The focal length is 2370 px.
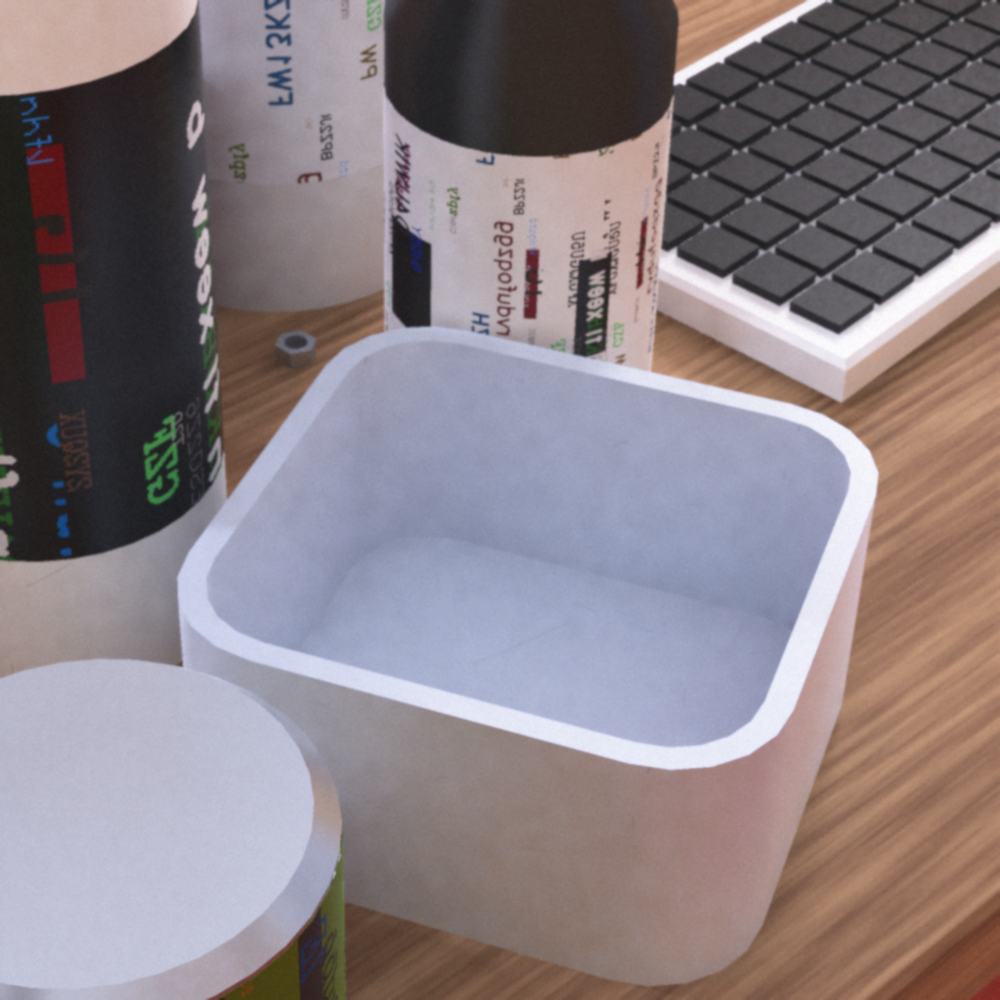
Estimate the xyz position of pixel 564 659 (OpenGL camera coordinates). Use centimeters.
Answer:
(1.5, -3.6, -53.2)

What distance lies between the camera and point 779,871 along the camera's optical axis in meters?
0.483

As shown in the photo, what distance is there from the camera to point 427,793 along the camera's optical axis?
45.0 centimetres

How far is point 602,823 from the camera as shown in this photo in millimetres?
438

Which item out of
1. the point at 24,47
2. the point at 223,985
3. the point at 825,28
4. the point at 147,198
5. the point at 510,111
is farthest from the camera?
the point at 825,28

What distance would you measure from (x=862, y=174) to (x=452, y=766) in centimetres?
29.5

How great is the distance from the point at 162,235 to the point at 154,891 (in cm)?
17.1

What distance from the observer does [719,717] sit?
0.519 m

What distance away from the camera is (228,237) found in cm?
62.9

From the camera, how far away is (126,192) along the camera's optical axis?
0.452 meters

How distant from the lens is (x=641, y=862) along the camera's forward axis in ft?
1.450

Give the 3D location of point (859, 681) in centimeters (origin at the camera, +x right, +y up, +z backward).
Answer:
(8.1, -4.1, -53.3)

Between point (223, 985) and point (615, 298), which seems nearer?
point (223, 985)

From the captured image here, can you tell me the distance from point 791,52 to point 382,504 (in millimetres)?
256

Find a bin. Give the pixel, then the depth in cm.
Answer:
[555,608], 54.5 cm

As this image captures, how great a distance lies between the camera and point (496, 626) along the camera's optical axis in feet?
1.772

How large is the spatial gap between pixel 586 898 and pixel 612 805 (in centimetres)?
2.7

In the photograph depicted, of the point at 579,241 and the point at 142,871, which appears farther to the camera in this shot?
the point at 579,241
